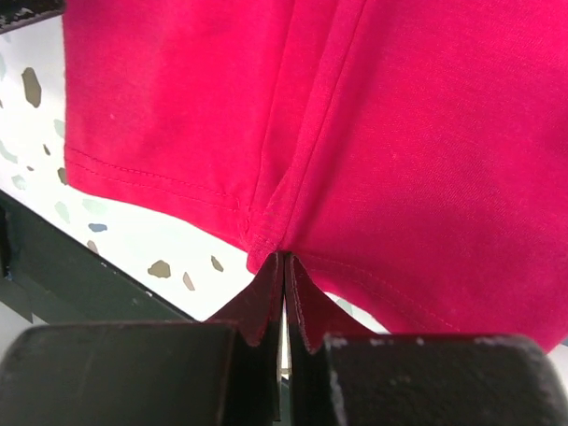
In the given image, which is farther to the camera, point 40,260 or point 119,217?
point 40,260

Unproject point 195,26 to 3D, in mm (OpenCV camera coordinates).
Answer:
(-32, -67, 131)

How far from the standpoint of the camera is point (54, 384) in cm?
3.1

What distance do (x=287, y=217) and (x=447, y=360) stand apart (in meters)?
0.112

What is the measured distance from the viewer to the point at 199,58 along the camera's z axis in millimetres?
138

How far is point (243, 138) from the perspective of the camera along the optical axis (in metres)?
0.145

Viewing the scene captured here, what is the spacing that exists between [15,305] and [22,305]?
0.011m

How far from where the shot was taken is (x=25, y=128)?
0.664 ft

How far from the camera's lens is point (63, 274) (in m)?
0.255

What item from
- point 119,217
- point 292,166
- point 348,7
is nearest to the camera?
point 348,7

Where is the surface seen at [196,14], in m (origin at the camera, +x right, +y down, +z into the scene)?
(-0.031, -0.070, 0.129)

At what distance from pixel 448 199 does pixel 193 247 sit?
0.413 feet

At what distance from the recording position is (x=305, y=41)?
4.77 inches

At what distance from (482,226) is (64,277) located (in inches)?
10.30

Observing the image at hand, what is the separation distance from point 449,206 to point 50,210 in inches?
9.05

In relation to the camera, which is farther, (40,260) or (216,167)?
(40,260)

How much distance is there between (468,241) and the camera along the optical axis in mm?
124

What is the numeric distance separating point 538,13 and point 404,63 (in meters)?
0.035

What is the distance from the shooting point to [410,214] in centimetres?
12.8

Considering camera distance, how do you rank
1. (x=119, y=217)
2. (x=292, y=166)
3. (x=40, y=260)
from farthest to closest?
1. (x=40, y=260)
2. (x=119, y=217)
3. (x=292, y=166)

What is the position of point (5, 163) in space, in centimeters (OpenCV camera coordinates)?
(-17.2, -3.1, 22.6)

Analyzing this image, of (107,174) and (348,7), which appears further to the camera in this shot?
(107,174)

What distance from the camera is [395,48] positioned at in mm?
111
